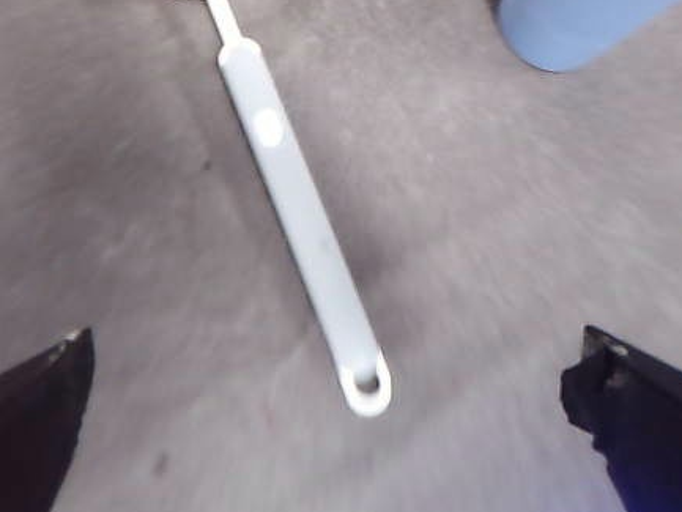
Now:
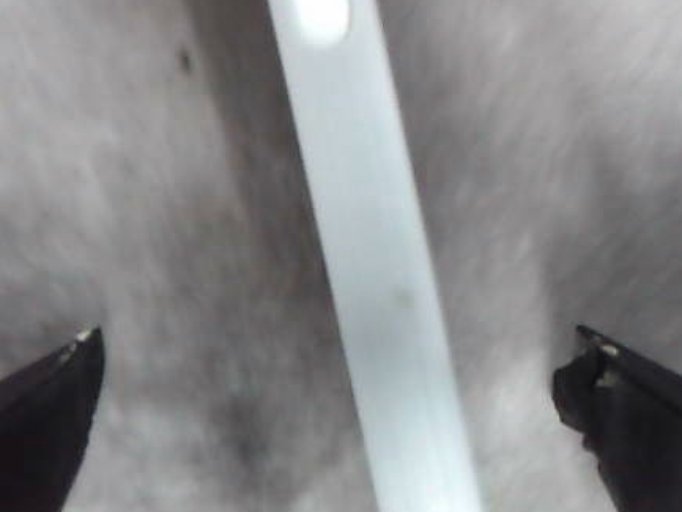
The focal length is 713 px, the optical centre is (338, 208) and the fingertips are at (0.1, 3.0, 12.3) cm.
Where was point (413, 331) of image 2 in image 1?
[331, 264]
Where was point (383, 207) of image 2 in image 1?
[310, 211]
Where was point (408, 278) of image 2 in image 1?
[325, 235]
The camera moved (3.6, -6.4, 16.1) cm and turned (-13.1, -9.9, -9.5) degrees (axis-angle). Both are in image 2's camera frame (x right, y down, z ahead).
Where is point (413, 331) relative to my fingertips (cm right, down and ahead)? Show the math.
Match in image 1: (331, 264)
Lens distortion: small
Corrected for the turn = (331, 264) rotated by (13.1, 9.9, 9.5) degrees = (460, 109)
Parallax in y = 109 - 331 = -222 px
Pixels from centre = 109 - 208 = -99 px
Depth = (focal length · move down - pixels from centre · move ahead) / parallax = (713 · (-6.4) - (-99) · 16.1) / (-222) = (-4563.2 - (-1593.9)) / (-222) = -2969.3 / (-222) = 13.4 cm
Right of the camera = (x - centre x) · depth / focal length = (413 - 338) · 13.4 / 713 = 1.4 cm
Down from the camera = (y - centre y) · depth / focal length = (331 - 208) · 13.4 / 713 = 2.3 cm
From the fingertips = (right, down, depth) - fingertips = (1.4, 2.3, 13.4) - (0.1, 3.0, 12.3) = (1.3, -0.7, 1.1) cm
Would the fingertips close on that exact spot? maybe
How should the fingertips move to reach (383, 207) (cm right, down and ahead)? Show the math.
Match in image 1: (310, 211)
Lens distortion: small
Corrected for the turn = (310, 211) rotated by (13.1, 9.9, 9.5) degrees = (448, 51)
Parallax in y = 51 - 207 = -156 px
Pixels from centre = 51 - 208 = -157 px
Depth = (focal length · move down - pixels from centre · move ahead) / parallax = (713 · (-6.4) - (-157) · 16.1) / (-156) = (-4563.2 - (-2527.7)) / (-156) = -2035.5 / (-156) = 13.0 cm
Right of the camera = (x - centre x) · depth / focal length = (383 - 338) · 13.0 / 713 = 0.8 cm
Down from the camera = (y - centre y) · depth / focal length = (207 - 208) · 13.0 / 713 = 0.0 cm
From the fingertips = (right, down, depth) - fingertips = (0.8, 0.0, 13.0) - (0.1, 3.0, 12.3) = (0.7, -3.0, 0.7) cm
Would the fingertips close on that exact spot? no
